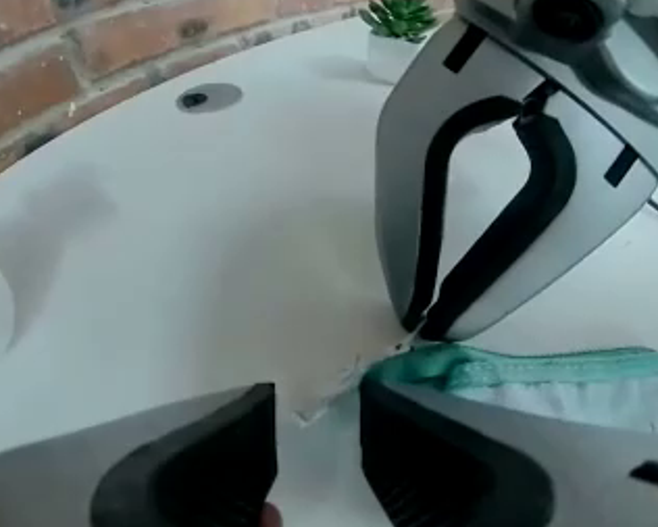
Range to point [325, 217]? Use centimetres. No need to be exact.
17 cm

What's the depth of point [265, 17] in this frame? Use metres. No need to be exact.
0.31 m

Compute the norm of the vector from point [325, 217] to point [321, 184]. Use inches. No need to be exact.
1 in

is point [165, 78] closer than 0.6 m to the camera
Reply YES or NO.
YES

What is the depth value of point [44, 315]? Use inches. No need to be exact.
5 in

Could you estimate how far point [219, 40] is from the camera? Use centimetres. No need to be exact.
28 cm

